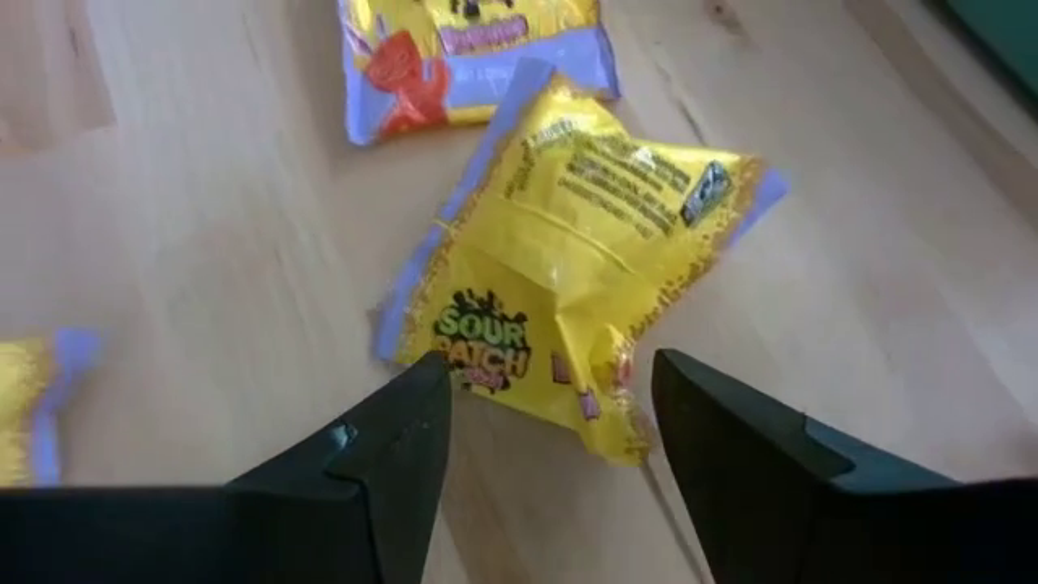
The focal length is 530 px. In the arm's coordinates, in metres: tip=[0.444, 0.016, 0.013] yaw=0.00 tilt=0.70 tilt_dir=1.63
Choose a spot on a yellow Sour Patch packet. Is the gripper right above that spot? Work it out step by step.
Yellow Sour Patch packet: at (568, 261)
Spot straight below the gripper: (566, 379)
Gap right in the picture ≈ 0.000 m
Gap up in the picture ≈ 0.019 m
Picture right, in the arm's axes = (cos(yaw), sin(yaw)) = (cos(0.00), sin(0.00)) = (1.000, 0.000)
Picture up, in the arm's axes = (-sin(yaw), cos(yaw)) = (0.000, 1.000)
Move = gap right · picture right + gap up · picture up = 0.000 · (1.000, 0.000) + 0.019 · (0.000, 1.000) = (0.000, 0.019) m
New position = tip + move = (0.444, 0.016) + (0.000, 0.019) = (0.444, 0.035) m
Distance to move = √(0.000² + 0.019²) = 0.019 m
Lined up (within 0.02 m)? 0.019 < 0.02, so yes
